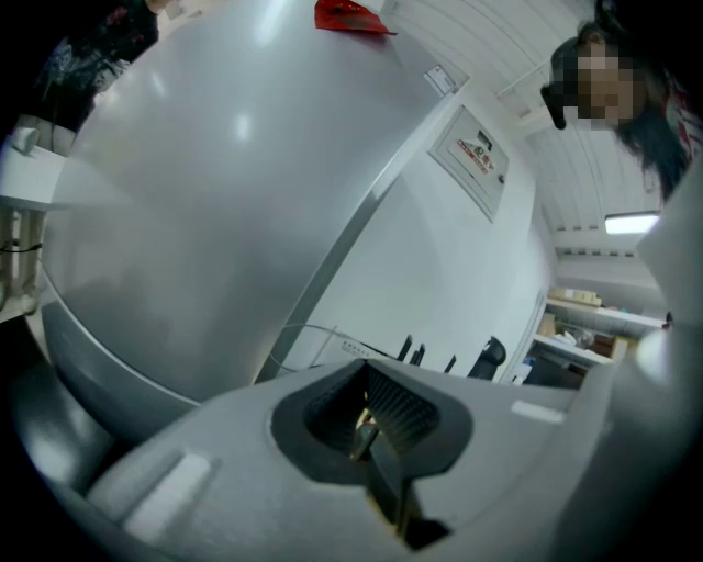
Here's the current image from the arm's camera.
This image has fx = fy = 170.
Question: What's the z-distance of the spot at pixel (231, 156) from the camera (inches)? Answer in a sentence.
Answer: The distance from the camera to the spot at pixel (231, 156) is 5.1 in.

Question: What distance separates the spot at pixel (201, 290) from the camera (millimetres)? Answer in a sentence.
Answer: From where the picture was taken, the spot at pixel (201, 290) is about 145 mm away.

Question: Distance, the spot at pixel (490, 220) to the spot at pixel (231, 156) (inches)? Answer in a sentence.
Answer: The distance of the spot at pixel (490, 220) from the spot at pixel (231, 156) is about 36.4 in.

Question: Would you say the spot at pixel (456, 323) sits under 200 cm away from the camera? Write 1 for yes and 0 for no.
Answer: 1

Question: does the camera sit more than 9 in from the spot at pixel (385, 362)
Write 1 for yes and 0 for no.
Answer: 0

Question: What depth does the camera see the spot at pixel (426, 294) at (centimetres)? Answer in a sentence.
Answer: Measured from the camera, the spot at pixel (426, 294) is 59.3 cm away.

